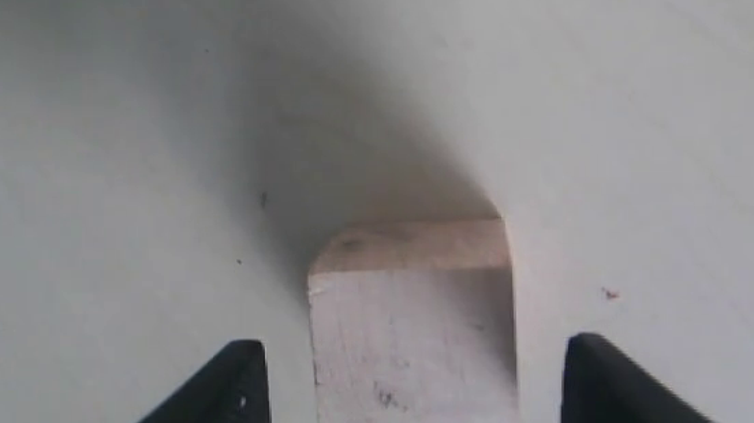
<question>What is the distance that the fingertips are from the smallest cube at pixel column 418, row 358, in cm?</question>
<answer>0.8</answer>
